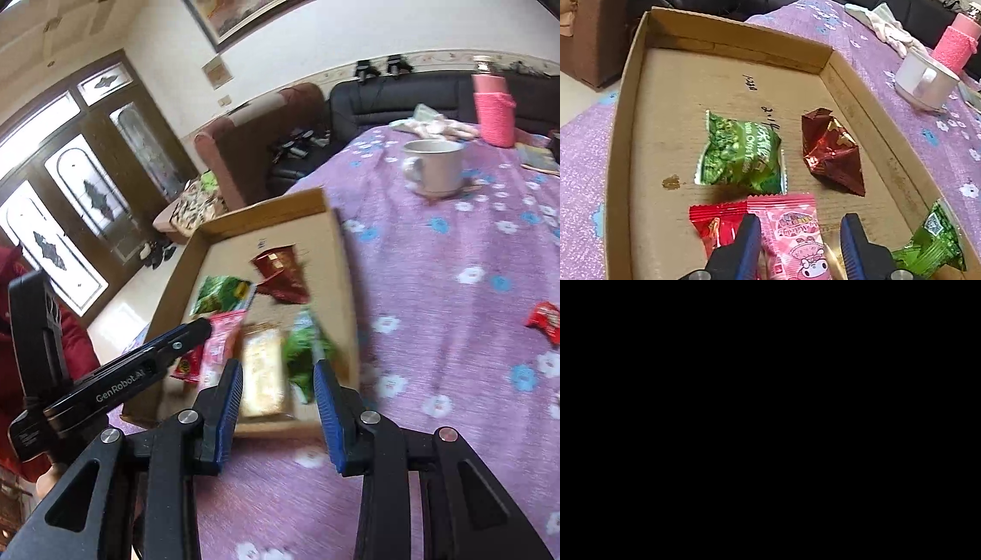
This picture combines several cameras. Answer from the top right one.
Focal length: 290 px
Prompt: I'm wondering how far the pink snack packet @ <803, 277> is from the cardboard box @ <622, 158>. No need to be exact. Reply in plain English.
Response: roughly 4 in

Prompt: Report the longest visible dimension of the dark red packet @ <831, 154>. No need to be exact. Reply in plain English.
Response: I make the dark red packet @ <831, 154> about 2 in.

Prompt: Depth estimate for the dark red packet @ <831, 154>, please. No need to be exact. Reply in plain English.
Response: Around 8 in.

